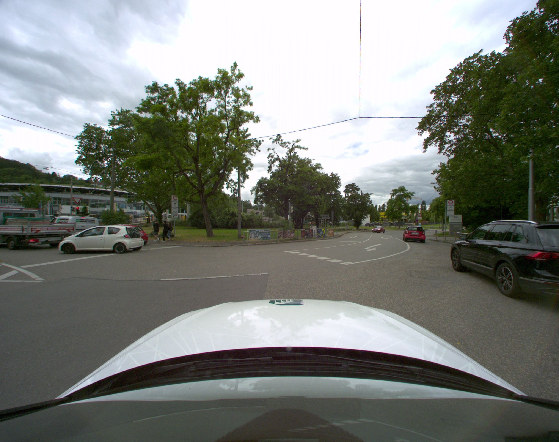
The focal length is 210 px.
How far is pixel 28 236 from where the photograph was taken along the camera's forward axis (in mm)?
11449

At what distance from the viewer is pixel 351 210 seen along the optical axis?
53.6m

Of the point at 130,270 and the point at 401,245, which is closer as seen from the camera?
the point at 130,270

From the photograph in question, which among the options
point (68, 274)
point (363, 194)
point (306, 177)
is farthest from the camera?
point (363, 194)

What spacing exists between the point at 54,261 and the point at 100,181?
27.1 m

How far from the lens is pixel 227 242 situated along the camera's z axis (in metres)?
17.3

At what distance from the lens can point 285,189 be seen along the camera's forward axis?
23128mm

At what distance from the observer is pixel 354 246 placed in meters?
13.5

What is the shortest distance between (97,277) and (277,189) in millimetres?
19420

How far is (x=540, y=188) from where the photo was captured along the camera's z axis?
12.7 meters

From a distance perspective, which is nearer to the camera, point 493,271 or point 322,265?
point 493,271

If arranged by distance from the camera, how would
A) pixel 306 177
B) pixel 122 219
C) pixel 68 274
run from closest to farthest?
pixel 68 274 < pixel 306 177 < pixel 122 219

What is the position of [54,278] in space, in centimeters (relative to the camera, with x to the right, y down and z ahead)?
(-632, 159, 577)

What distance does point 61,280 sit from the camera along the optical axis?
5.64 metres

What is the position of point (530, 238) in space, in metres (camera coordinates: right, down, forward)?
(4.69, 0.35, 3.97)

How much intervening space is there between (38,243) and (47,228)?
900 millimetres

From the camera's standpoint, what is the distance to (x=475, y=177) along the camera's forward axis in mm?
19577

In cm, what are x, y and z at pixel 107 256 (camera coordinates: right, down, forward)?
(-803, 167, 957)

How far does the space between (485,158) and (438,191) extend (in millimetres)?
5043

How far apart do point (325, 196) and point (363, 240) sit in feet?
69.5

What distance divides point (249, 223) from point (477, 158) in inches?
1348

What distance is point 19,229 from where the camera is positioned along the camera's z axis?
11411 millimetres

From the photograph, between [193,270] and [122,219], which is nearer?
[193,270]
